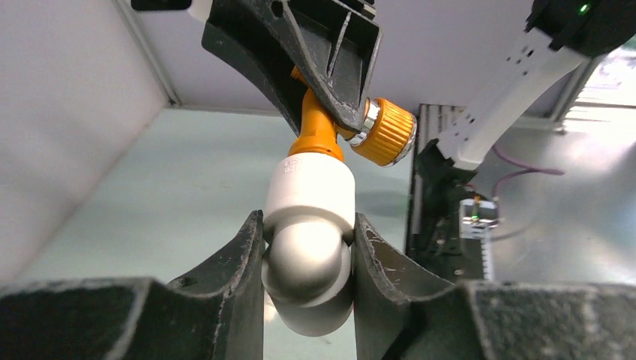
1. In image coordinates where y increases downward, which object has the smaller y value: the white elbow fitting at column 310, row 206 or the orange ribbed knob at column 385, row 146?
the orange ribbed knob
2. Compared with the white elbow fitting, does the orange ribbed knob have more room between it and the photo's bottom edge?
yes
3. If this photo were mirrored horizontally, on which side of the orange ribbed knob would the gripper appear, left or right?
right
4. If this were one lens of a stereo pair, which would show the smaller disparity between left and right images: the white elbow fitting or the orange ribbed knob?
the orange ribbed knob
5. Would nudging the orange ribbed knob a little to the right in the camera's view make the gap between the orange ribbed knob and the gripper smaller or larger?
larger
